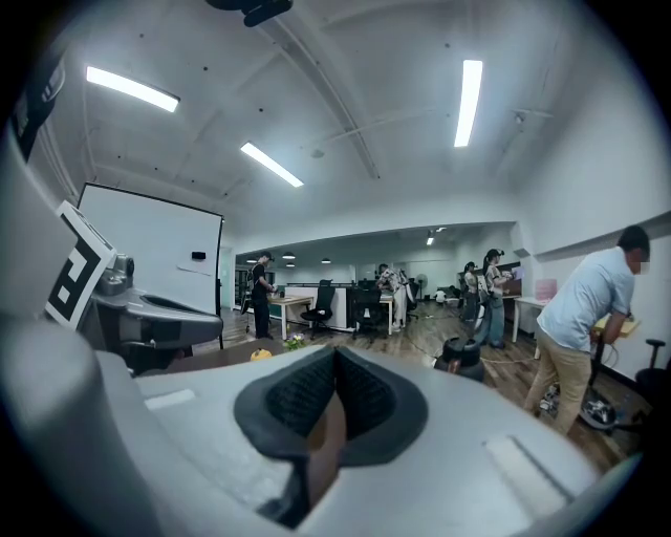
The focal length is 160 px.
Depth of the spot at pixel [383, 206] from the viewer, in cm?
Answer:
300.0 cm
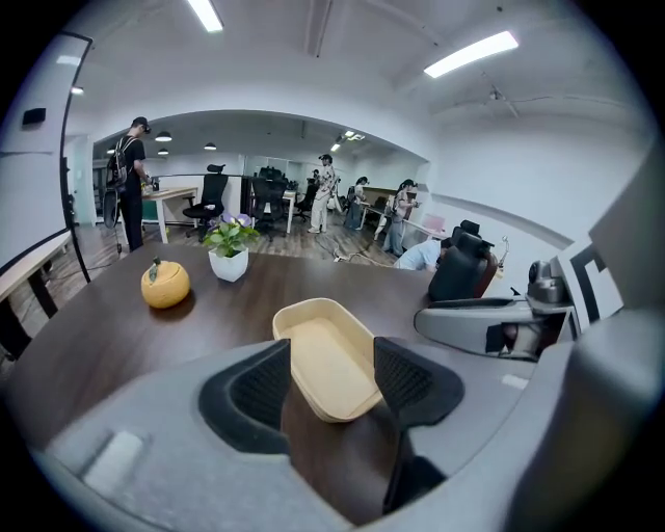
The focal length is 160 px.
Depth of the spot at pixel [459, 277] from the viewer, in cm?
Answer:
34.0 cm
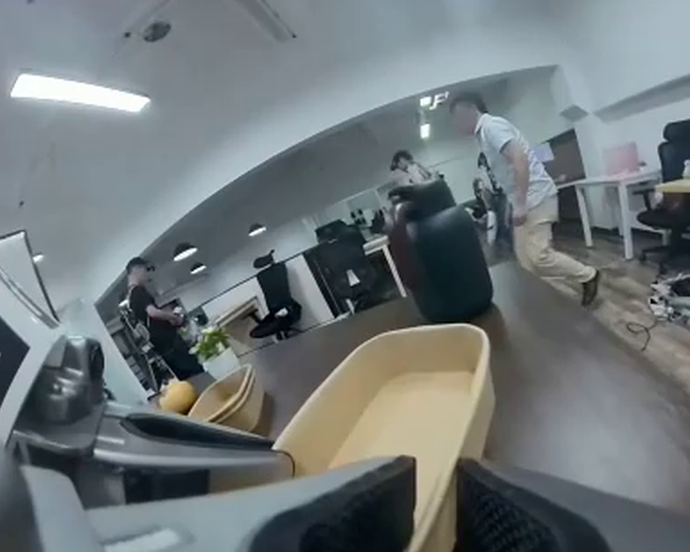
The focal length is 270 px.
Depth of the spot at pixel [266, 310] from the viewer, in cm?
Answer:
349.7 cm
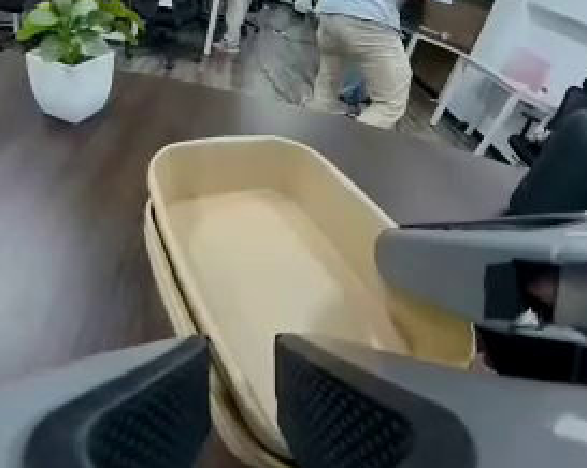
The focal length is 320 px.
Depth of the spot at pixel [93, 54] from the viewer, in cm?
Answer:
23.5 cm
